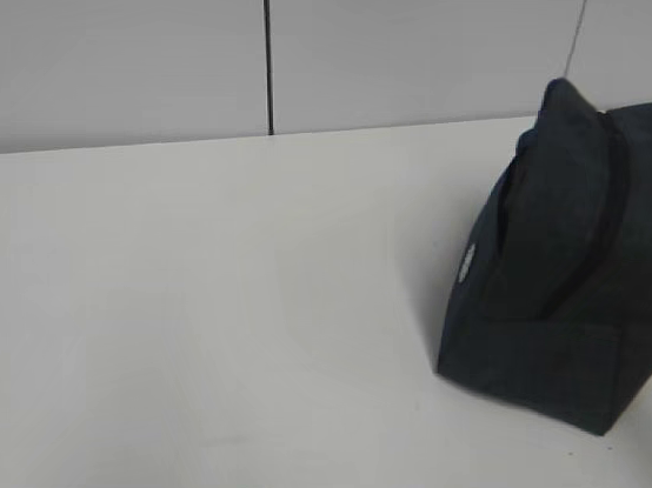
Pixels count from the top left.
### What's the camera depth reading for the bag at (571, 301) (cm)? Round it.
Depth: 37 cm.

### What's the camera depth reading for the surface at (211, 392) (cm)? Round it.
Depth: 43 cm.

### What's the camera depth reading for the surface at (198, 388) (cm)? Round it.
Depth: 43 cm.

### What's the camera depth reading for the surface at (430, 255) (cm)? Round it.
Depth: 54 cm.

